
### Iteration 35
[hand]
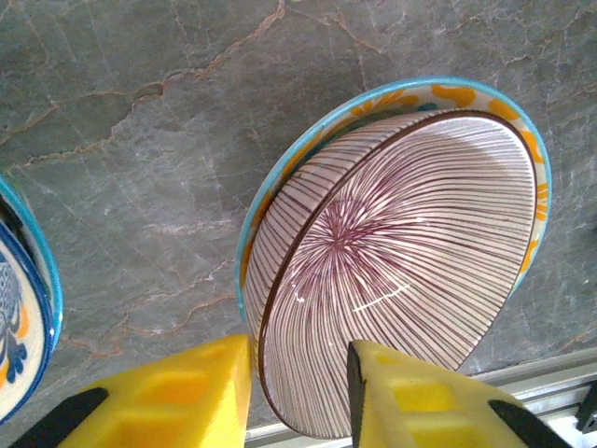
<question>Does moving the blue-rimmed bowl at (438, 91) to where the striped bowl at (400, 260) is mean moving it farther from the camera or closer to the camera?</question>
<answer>farther</answer>

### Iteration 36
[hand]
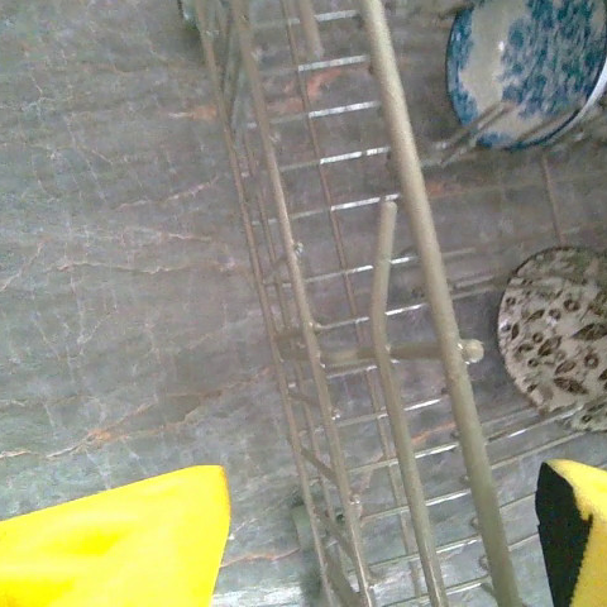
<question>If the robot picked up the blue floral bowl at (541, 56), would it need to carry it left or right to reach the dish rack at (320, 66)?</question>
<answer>left</answer>
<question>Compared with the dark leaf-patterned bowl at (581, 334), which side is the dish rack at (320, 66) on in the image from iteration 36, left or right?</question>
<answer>left</answer>
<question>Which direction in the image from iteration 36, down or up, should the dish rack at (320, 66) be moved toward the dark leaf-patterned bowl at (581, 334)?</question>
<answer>down</answer>
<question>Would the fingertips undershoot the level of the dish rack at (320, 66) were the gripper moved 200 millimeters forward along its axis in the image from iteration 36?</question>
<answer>yes</answer>
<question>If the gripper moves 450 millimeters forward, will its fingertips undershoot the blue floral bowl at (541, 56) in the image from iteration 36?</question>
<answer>no</answer>
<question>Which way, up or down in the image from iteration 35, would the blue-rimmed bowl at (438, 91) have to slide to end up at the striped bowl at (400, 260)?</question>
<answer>down</answer>
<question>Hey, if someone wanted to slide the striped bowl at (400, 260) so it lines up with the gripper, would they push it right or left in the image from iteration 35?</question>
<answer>left</answer>
